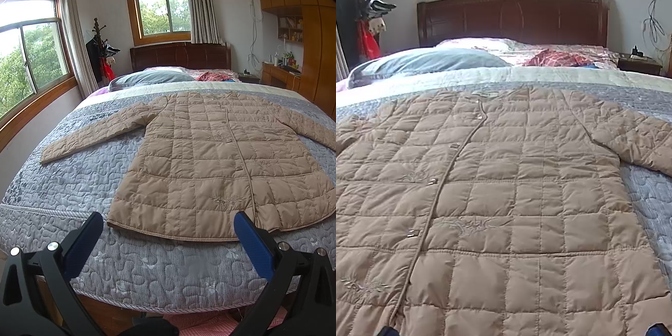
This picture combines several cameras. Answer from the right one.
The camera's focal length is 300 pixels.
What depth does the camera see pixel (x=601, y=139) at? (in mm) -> approximately 474 mm
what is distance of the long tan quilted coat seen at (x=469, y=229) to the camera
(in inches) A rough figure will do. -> approximately 13 in
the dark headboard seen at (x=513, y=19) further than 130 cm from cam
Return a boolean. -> true
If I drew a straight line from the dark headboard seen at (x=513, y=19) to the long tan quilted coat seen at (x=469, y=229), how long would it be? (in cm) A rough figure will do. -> approximately 278 cm
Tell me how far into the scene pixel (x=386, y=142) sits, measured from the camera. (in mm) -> approximately 522 mm
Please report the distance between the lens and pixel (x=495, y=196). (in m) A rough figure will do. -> approximately 0.37 m
